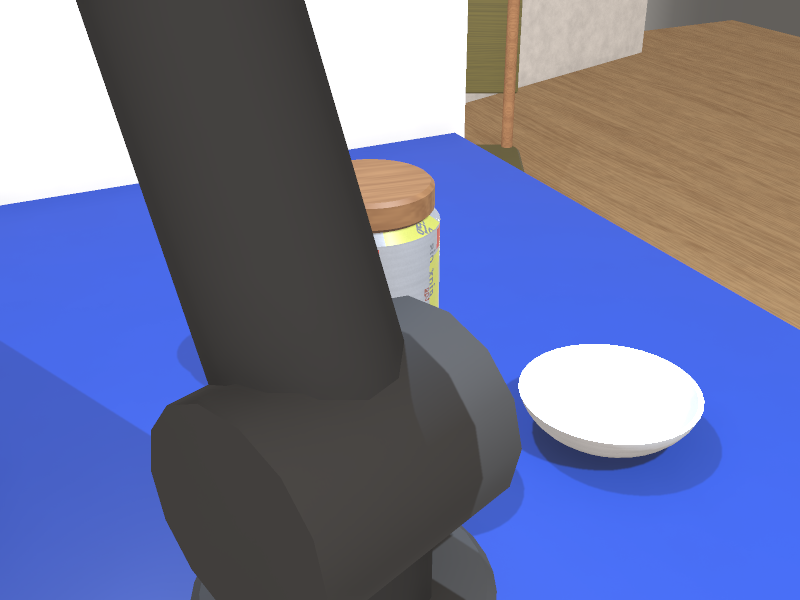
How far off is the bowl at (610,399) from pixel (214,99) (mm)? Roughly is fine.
Roughly 340mm.

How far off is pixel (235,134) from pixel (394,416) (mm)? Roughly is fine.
Roughly 106mm.

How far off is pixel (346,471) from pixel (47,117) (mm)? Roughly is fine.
Roughly 633mm.

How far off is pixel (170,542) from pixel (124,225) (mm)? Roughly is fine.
Roughly 404mm.

